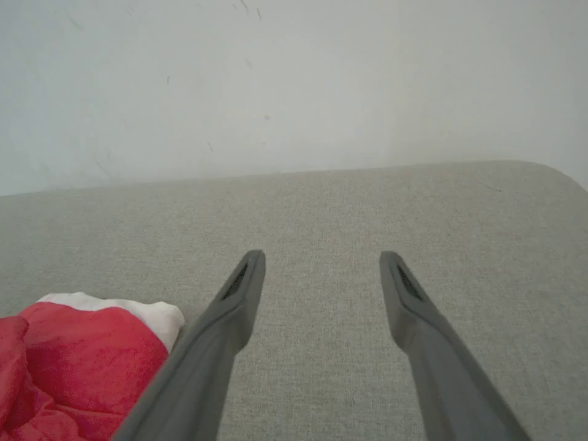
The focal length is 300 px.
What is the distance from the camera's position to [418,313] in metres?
0.078

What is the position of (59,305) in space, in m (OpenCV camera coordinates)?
(-0.200, 0.073, 0.274)

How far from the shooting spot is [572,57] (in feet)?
1.307

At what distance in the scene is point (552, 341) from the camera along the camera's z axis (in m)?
0.200

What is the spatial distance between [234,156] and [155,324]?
1.387 ft

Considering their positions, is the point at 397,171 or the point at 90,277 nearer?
the point at 90,277

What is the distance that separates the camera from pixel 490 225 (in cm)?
30.1

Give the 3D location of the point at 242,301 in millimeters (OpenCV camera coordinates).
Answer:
(-14, 22, 86)

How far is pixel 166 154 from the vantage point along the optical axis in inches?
25.06

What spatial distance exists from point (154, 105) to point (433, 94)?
19.17 inches

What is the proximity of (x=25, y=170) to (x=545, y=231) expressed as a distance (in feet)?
3.249

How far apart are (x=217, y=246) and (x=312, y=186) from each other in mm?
151

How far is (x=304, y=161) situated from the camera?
0.594 m

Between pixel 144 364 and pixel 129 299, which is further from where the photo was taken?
pixel 129 299

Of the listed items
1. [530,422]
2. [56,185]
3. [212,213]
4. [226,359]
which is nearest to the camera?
[226,359]

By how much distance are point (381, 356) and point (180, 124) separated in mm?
538

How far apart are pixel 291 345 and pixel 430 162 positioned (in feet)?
1.503

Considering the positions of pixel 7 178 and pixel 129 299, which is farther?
pixel 7 178

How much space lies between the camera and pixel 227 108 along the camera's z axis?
0.549 m

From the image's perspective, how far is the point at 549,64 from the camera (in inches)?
16.19

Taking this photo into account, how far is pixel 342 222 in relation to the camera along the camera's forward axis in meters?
0.336

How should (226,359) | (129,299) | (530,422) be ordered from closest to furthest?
1. (226,359)
2. (530,422)
3. (129,299)

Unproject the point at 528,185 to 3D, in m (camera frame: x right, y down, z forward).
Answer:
(0.297, -0.044, 0.355)
